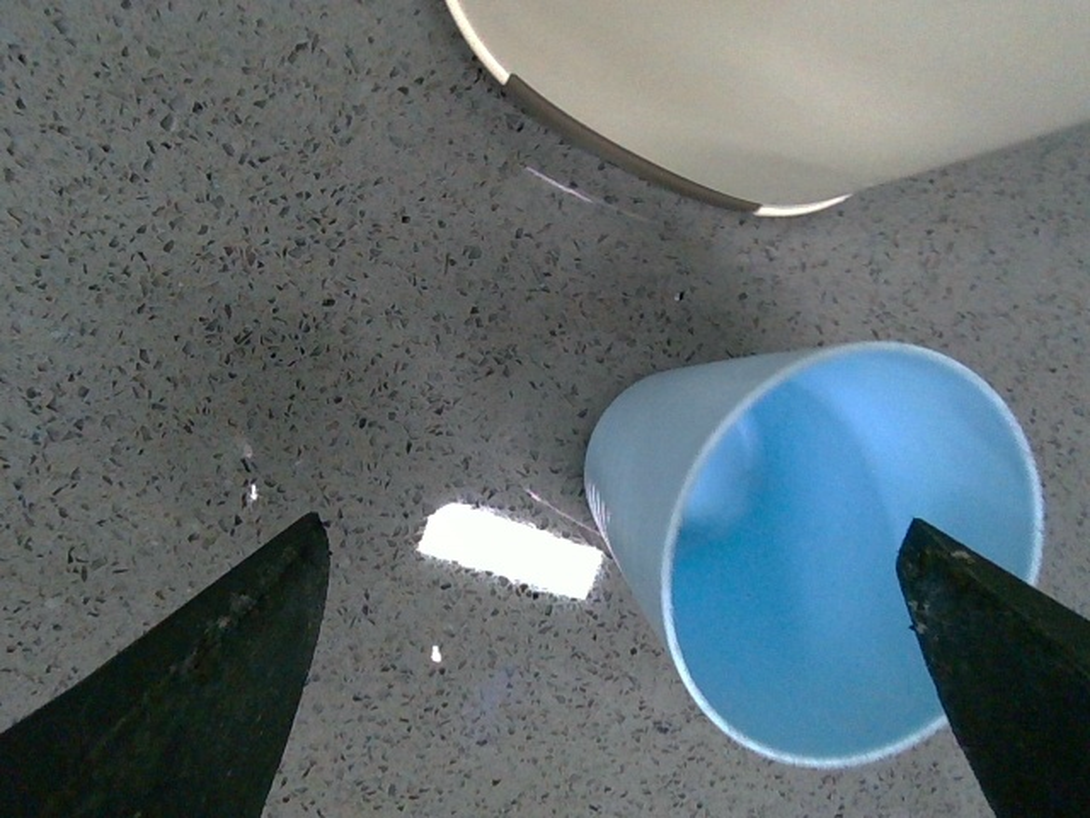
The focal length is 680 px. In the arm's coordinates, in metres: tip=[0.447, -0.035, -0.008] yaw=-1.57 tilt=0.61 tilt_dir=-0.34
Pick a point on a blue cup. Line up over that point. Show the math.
Blue cup: pixel (758, 486)
Where the gripper would land: (502, 499)
Error right in the image ≈ 0.072 m
Error up in the image ≈ 0.005 m
Image right, in the arm's axes = (cos(yaw), sin(yaw)) = (cos(-1.57), sin(-1.57)) = (0.001, -1.000)
Image up, in the arm's axes = (-sin(yaw), cos(yaw)) = (1.000, 0.001)
Move = error right × image right + error up × image up = 0.072 × (0.001, -1.000) + 0.005 × (1.000, 0.001) = (0.005, -0.072) m
Target = tip + move = (0.447, -0.035) + (0.005, -0.072) = (0.452, -0.107) m
Length of the move = √(0.005² + (-0.072)²) = 0.072 m
Lined up before the move (within 0.02 m)? 0.072 ≥ 0.02, so no
